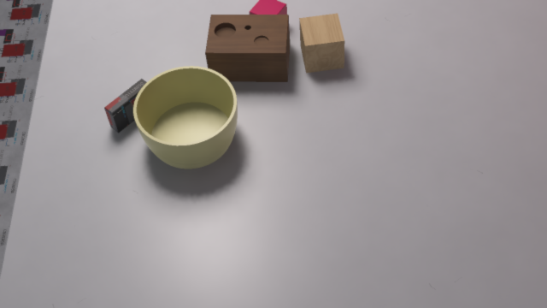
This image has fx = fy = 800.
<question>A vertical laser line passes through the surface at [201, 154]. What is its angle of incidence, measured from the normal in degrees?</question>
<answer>83</answer>
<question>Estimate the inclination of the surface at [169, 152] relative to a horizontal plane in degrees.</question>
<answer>85</answer>
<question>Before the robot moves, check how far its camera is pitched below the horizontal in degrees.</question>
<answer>53</answer>
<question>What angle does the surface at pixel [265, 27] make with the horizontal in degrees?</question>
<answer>0</answer>
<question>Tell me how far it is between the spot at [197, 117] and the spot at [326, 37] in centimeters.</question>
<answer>18</answer>
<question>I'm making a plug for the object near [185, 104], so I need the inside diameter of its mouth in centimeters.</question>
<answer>11</answer>
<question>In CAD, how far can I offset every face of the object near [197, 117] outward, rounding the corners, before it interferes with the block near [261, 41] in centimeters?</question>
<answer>3</answer>
